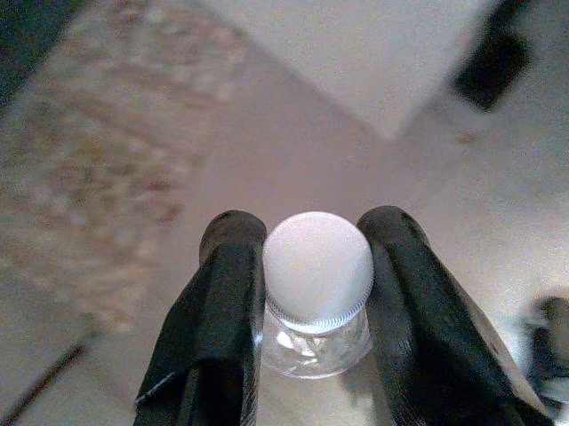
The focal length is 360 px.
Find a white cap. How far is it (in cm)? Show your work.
Location: (316, 255)
Edge pixels: (318, 212), (318, 333)
Size in the image = 333 - 212 = 121 px
True size ≈ 2.8 cm
Depth = focal length × true size / size in the image = 360 × 2.8 / 121 = 8.3 cm
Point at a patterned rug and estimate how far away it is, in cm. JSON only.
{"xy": [111, 120], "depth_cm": 74.6}
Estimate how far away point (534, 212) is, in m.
0.58
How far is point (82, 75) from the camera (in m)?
0.78
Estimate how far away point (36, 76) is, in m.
0.80
